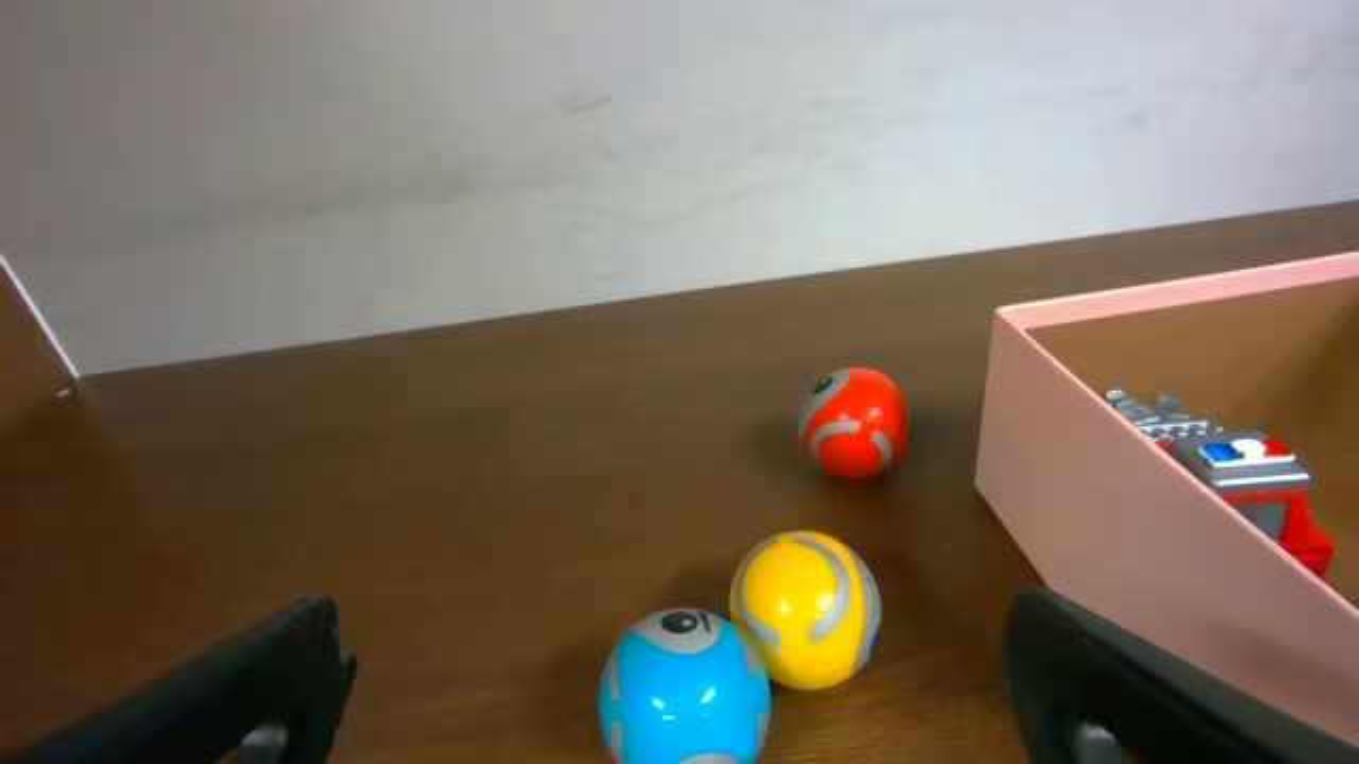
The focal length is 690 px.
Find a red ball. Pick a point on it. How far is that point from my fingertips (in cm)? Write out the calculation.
Where the fingertips would meet: at (676, 627), depth: about 9.5 cm
Red ball: at (856, 421), depth: about 34.9 cm
Forward = object depth - fingertip depth = 34.9 - 9.5 = 25.4 cm
Right of the fingertips: about 8.9 cm
Down from the fingertips: about -1.5 cm
Distance = sqrt(forward^2 + right^2 + down^2) = sqrt(25.4^2 + 8.9^2 + (-1.5)^2) = 27.0 cm
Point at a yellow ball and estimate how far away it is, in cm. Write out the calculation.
Position in the image: (803, 586)
Edge pixels: (766, 542), (852, 674)
Apparent size = sqrt((852 - 766)^2 + (674 - 542)^2) = 158 px
Physical size: about 5.6 cm
Distance = focal length * physical size / apparent size = 690 * 5.6 / 158 = 24.5 cm
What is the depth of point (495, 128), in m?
0.550
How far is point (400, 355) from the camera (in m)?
0.588
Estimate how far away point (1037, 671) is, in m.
0.087
